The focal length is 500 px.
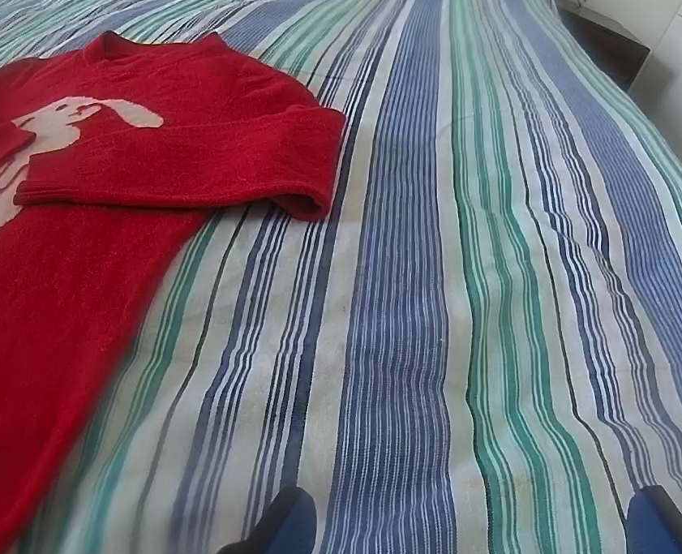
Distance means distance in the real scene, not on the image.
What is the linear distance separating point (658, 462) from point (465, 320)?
135mm

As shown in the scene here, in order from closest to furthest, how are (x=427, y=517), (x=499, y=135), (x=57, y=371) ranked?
(x=427, y=517) < (x=57, y=371) < (x=499, y=135)

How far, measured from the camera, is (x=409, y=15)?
0.742 metres

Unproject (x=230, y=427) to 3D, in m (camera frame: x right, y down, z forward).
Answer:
(-0.050, 0.063, 0.209)

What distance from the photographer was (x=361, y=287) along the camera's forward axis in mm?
284

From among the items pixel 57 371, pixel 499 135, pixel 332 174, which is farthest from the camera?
pixel 499 135

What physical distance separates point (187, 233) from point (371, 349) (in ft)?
0.436

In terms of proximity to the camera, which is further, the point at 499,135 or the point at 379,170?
the point at 499,135

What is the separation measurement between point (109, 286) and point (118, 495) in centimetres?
11.8

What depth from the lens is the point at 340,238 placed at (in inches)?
12.19

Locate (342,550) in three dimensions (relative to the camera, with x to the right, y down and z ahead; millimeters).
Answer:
(-3, 101, 168)

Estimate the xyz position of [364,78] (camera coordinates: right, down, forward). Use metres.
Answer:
(0.015, -0.207, 0.493)

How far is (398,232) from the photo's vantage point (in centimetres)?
32.5

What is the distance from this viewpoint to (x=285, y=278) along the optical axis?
0.921 feet

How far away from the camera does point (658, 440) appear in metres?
0.219

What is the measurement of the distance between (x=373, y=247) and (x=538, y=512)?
184mm

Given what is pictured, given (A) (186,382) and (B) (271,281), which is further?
(B) (271,281)

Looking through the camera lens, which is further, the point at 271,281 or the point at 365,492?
the point at 271,281

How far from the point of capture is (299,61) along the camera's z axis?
49.8cm

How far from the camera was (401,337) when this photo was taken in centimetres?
26.2

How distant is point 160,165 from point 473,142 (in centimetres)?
27.0

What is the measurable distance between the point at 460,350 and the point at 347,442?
0.089 meters

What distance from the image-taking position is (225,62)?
0.454 m
